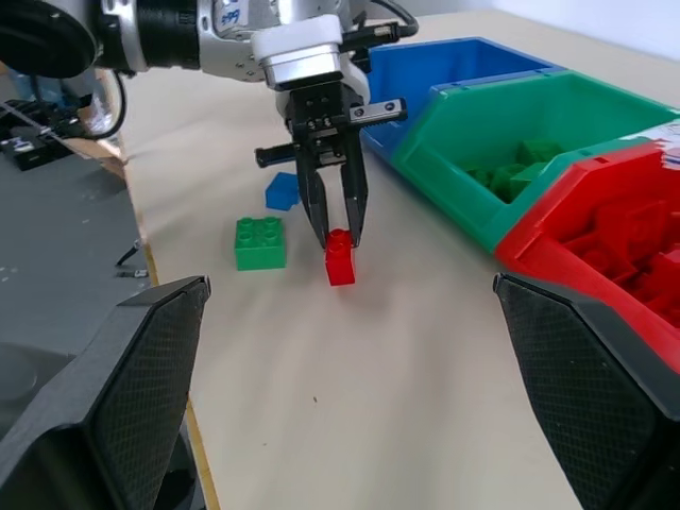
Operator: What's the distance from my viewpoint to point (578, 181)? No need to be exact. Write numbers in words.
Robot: Twenty-two centimetres.
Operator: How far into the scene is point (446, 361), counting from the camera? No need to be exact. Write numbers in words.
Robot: Twenty-two centimetres.
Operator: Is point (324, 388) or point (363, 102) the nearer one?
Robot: Point (324, 388).
